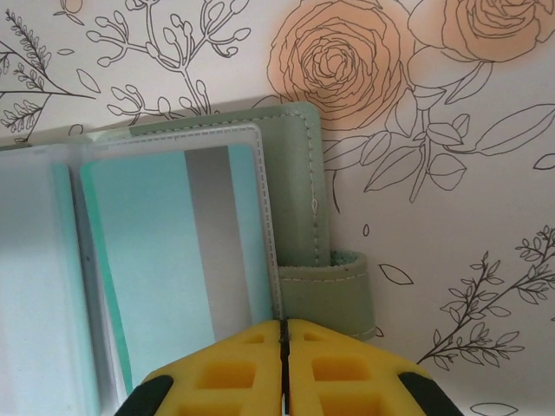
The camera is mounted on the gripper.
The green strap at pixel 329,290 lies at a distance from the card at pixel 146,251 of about 2 in.
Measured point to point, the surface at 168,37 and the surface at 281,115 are 2 in apart.
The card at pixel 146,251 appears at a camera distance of 4 in.
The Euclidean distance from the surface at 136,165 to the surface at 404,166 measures 3 in.
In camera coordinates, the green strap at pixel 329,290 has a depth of 3 in.
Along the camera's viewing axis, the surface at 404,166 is 4 in out.
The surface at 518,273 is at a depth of 3 in.
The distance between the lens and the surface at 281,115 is 4 in.
